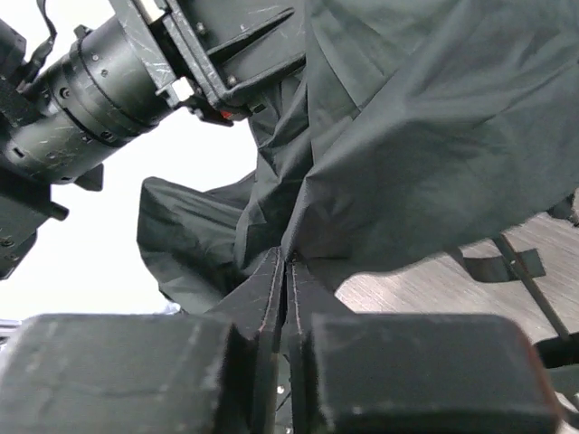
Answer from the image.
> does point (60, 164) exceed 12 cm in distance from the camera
Yes.
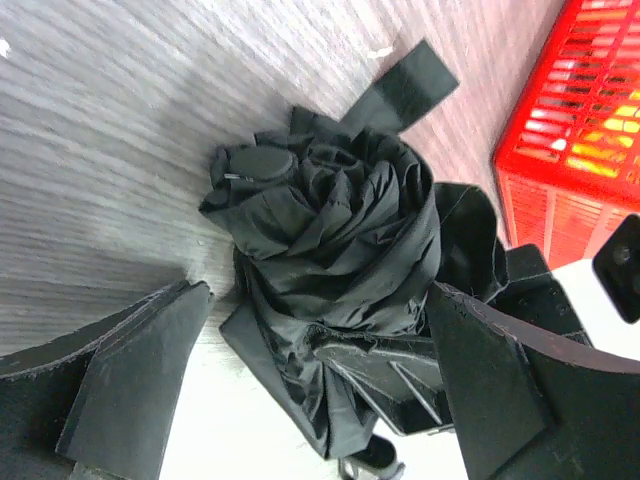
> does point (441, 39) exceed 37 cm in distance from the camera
No.
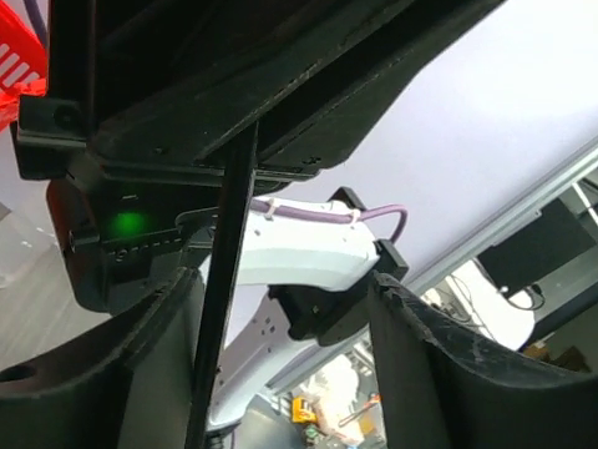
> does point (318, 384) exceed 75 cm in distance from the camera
Yes.
